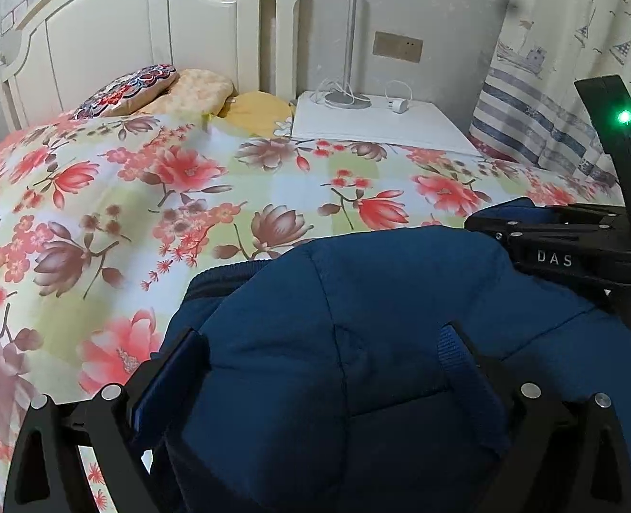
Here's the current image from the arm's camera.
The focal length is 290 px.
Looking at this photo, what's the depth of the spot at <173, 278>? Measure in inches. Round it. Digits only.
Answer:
8
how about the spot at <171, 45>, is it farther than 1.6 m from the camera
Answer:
no
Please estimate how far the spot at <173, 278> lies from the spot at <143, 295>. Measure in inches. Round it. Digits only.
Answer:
1
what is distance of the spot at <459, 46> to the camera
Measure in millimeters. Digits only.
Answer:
769
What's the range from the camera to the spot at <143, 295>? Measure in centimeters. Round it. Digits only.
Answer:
20
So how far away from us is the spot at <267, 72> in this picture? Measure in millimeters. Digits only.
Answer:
859
